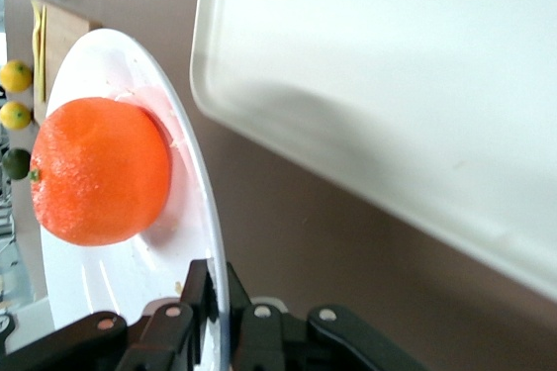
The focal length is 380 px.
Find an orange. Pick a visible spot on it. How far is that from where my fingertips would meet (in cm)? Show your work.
Where the fingertips would meet: pixel (217, 284), depth ≈ 16.4 cm
Orange: pixel (100, 155), depth ≈ 17.2 cm
Ahead = object depth - fingertip depth = 17.2 - 16.4 = 0.8 cm
Right of the fingertips ≈ -5.3 cm
Down from the fingertips ≈ -5.5 cm
Total distance = sqrt(ahead^2 + right^2 + down^2) = sqrt(0.8^2 + (-5.3)^2 + (-5.5)^2) = 7.7 cm
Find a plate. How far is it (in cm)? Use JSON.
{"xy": [116, 277], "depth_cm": 24.3}
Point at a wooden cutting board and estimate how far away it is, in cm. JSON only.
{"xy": [65, 27], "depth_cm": 57.2}
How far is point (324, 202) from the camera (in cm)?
22.7
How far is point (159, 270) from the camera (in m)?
0.210
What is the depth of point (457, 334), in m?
0.173
